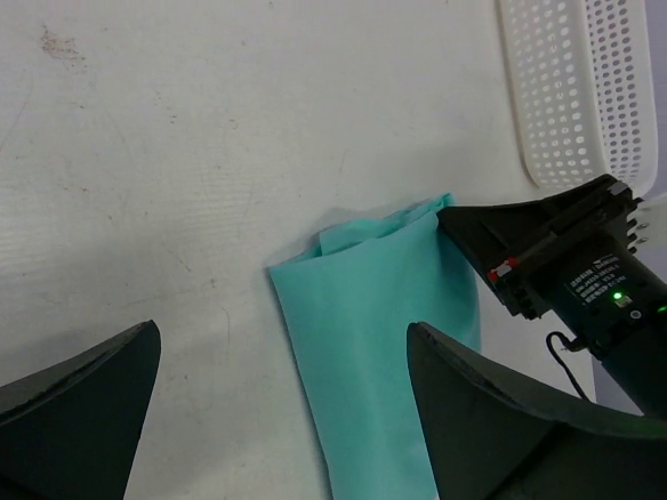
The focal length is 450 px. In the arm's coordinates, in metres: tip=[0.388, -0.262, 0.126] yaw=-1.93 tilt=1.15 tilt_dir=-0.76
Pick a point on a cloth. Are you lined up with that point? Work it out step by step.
Cloth: at (376, 276)
Going straight down, the gripper lands at: (155, 328)
Offset right in the image ~ 0.139 m
Offset up in the image ~ 0.035 m
Image right, in the arm's axes = (cos(yaw), sin(yaw)) = (cos(-1.93), sin(-1.93)) = (-0.352, -0.936)
Image up, in the arm's axes = (-sin(yaw), cos(yaw)) = (0.936, -0.352)
Move = offset right * image right + offset up * image up = 0.139 * (-0.352, -0.936) + 0.035 * (0.936, -0.352) = (-0.016, -0.142) m
Goal = tip + move = (0.388, -0.262) + (-0.016, -0.142) = (0.372, -0.404) m
Distance to move = sqrt((-0.016)**2 + (-0.142)**2) = 0.143 m
Lined up (within 0.02 m)? 0.143 >= 0.02, so no
